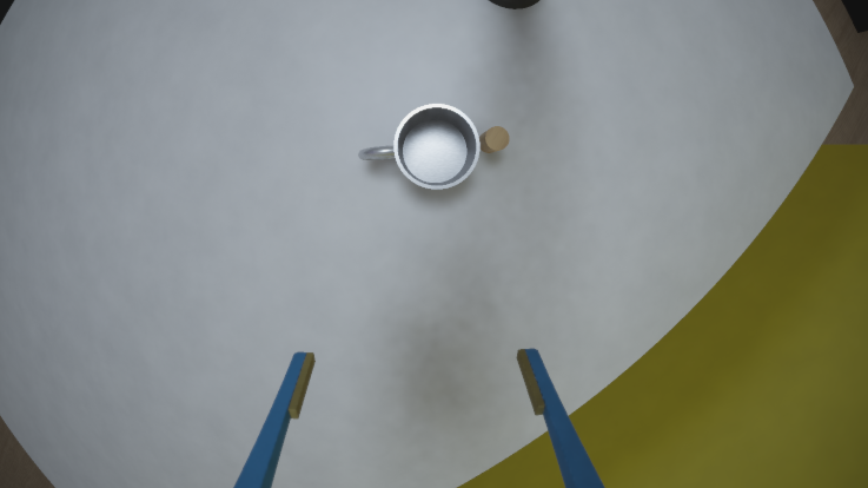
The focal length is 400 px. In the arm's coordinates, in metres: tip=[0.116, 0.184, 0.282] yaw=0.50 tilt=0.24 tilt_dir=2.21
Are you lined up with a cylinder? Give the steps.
Cylinder: at (494, 139)
Where the gripper would land: (423, 225)
Offset right in the image ≈ 0.066 m
Offset up in the image ≈ 0.086 m
Image right, in the arm's axes = (cos(yaw), sin(yaw)) = (cos(0.50), sin(0.50)) = (0.878, 0.479)
Image up, in the arm's axes = (-sin(yaw), cos(yaw)) = (-0.479, 0.878)
Move = offset right × image right + offset up × image up = 0.066 × (0.878, 0.479) + 0.086 × (-0.479, 0.878) = (0.017, 0.107) m
Target = tip + move = (0.116, 0.184) + (0.017, 0.107) = (0.133, 0.291) m
Length of the move = √(0.017² + 0.107²) = 0.108 m
Lined up (within 0.02 m)? 0.108 ≥ 0.02, so no
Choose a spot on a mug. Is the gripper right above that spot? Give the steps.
Mug: at (432, 146)
Where the gripper would land: (423, 225)
Offset right in the image ≈ 0.010 m
Offset up in the image ≈ 0.083 m
Image right, in the arm's axes = (cos(yaw), sin(yaw)) = (cos(0.50), sin(0.50)) = (0.878, 0.479)
Image up, in the arm's axes = (-sin(yaw), cos(yaw)) = (-0.479, 0.878)
Move = offset right × image right + offset up × image up = 0.010 × (0.878, 0.479) + 0.083 × (-0.479, 0.878) = (-0.031, 0.078) m
Target = tip + move = (0.116, 0.184) + (-0.031, 0.078) = (0.085, 0.262) m
Length of the move = √((-0.031)² + 0.078²) = 0.084 m
Lined up (within 0.02 m)? 0.084 ≥ 0.02, so no
